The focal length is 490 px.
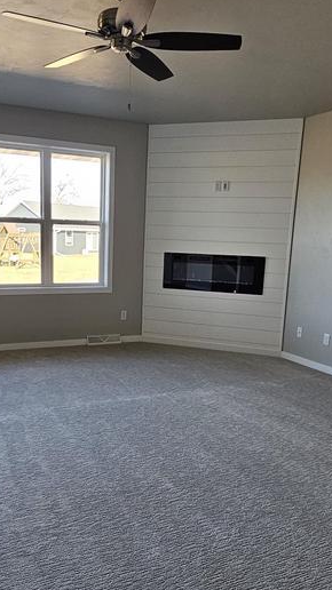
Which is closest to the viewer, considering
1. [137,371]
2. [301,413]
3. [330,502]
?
[330,502]

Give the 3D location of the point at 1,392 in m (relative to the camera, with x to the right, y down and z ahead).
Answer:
(-1.44, 0.87, 4.11)

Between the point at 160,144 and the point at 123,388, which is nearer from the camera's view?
the point at 123,388

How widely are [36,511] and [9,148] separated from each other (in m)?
4.21

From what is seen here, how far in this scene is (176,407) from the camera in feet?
13.0

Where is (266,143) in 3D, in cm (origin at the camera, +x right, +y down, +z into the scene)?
(112, -170, 579)

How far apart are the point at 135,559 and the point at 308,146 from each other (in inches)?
189

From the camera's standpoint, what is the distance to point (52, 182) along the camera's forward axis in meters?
5.68

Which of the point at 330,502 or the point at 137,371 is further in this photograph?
the point at 137,371

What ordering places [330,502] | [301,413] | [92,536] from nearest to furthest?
[92,536] → [330,502] → [301,413]

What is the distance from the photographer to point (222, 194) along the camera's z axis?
5.99 meters

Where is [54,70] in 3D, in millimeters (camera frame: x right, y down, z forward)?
(-929, -1826, 4112)

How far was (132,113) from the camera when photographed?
561cm

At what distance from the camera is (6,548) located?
82.4 inches

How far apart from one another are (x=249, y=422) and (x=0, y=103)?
13.6 feet

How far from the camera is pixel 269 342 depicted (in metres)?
6.00

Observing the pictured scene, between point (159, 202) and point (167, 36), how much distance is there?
11.3 ft

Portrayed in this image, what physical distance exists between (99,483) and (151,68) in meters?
2.56

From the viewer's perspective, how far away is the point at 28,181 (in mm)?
5565

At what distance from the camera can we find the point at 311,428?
3.69 m

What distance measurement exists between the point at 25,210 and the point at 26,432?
302 cm

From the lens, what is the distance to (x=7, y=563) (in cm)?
199

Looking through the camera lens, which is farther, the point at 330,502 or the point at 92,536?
the point at 330,502
